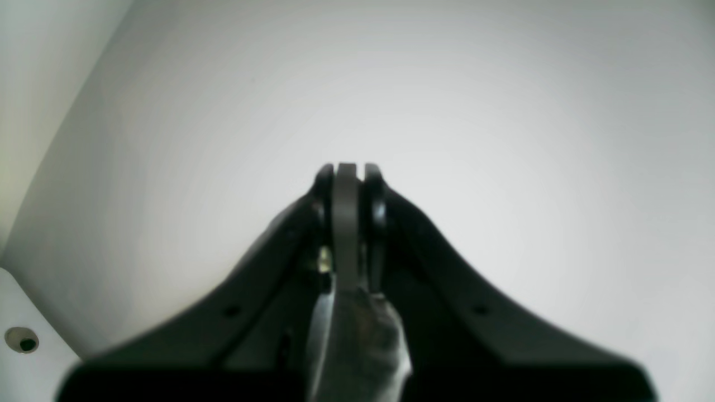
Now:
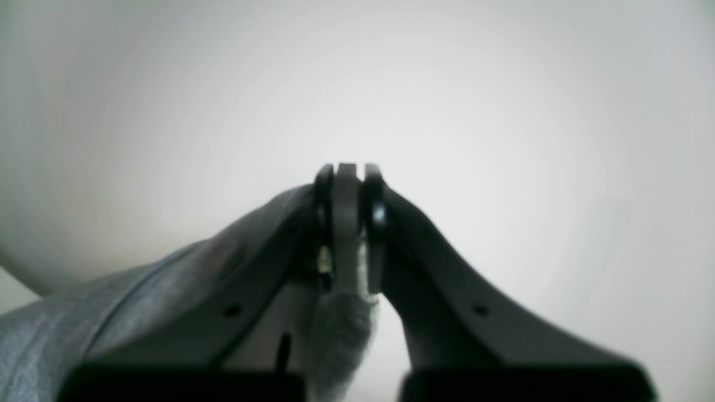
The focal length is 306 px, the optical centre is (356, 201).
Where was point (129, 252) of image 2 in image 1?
hidden
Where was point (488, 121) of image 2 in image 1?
[537, 255]
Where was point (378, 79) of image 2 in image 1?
[434, 209]
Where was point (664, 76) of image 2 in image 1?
[708, 228]
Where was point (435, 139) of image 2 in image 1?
[486, 266]
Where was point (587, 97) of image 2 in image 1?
[634, 242]
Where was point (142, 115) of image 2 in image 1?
[229, 220]
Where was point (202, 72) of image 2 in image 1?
[285, 191]
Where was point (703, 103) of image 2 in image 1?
out of view
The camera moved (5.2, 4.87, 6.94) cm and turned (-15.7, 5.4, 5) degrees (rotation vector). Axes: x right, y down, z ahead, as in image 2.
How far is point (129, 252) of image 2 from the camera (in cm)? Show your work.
In image 1: hidden, so can't triangulate
Depth by eye ≈ 66.0 cm
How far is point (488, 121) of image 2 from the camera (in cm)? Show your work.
In image 1: (537, 255)
Lens distortion: small
Corrected for the turn = (537, 255) rotated by (15.7, -5.4, -5) degrees = (500, 156)
Shift in y = 156 - 121 = 35 px
Pixels from centre = 156 - 201 = -45 px
Depth = (focal length · move down - pixels from centre · move ahead) / shift = (306 · 4.87 - (-45) · 6.94) / 35 = (1490.22 - (-312.3)) / 35 = 1802.52 / 35 = 51.5 cm
